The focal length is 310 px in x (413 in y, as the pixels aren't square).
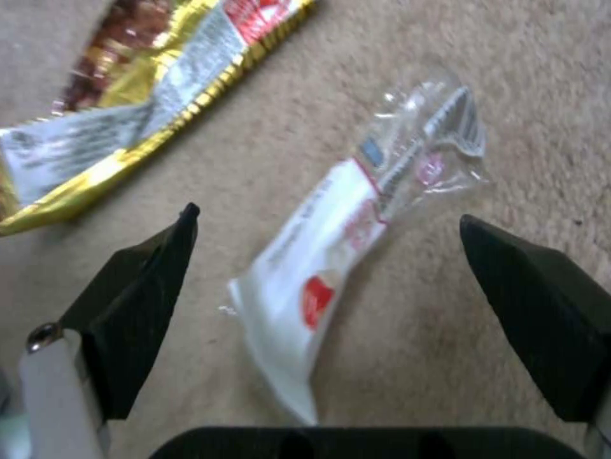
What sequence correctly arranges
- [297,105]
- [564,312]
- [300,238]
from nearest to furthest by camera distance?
[564,312] < [300,238] < [297,105]

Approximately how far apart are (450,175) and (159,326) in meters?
0.13

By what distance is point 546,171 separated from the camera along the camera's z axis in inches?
5.42

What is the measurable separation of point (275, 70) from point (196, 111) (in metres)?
0.05

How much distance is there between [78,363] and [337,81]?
149 millimetres

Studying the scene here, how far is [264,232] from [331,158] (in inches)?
1.76

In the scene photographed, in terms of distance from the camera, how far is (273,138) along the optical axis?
0.17 metres

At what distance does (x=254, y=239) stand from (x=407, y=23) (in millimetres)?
120

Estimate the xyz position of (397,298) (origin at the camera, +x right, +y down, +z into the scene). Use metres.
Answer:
(0.040, 0.023, 0.141)

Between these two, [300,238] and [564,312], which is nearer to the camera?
[564,312]

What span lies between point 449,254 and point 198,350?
0.12 m

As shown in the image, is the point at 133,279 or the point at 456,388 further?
the point at 456,388

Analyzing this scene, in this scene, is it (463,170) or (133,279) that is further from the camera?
(463,170)

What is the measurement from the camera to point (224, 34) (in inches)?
7.25

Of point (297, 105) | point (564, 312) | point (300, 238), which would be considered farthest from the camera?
point (297, 105)

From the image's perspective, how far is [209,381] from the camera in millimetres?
148

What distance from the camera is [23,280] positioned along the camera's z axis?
0.601 feet

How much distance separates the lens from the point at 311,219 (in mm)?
127

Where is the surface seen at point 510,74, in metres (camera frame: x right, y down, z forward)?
(0.099, -0.057, 0.150)

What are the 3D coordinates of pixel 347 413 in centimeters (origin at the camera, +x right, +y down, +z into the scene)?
(1.7, 6.0, 13.5)

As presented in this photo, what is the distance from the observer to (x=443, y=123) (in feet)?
0.47

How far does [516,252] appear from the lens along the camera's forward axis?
3.57 inches

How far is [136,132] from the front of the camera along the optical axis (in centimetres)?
18.3
